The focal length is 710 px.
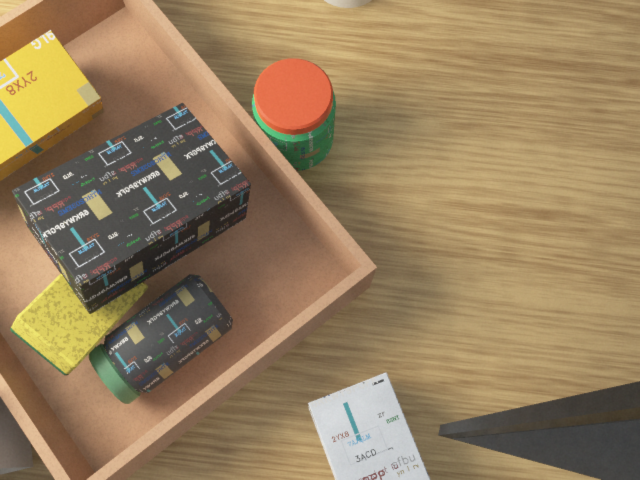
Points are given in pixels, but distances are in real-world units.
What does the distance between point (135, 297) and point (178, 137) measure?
0.14 metres

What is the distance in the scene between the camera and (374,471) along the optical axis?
561mm

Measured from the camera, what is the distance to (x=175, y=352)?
23.29 inches

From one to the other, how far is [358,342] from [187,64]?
0.30m

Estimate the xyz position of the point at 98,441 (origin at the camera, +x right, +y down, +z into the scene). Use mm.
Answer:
(-193, 176, 620)

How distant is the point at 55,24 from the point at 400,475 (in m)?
0.53

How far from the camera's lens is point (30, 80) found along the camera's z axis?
0.60 m

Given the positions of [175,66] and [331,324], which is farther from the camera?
[175,66]

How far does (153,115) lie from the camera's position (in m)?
0.71

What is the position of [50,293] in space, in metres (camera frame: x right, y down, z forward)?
(-0.216, 0.043, 0.570)

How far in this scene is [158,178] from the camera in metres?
0.57

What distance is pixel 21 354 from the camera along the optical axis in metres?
0.64

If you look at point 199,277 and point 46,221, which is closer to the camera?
point 46,221

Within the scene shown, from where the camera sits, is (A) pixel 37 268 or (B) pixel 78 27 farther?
(B) pixel 78 27

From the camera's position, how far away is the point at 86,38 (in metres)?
0.73

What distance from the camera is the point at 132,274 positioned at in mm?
568

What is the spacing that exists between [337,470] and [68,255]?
0.871ft

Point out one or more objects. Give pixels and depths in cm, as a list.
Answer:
- jar [296,110]: 61.3 cm
- box [134,205]: 55.9 cm
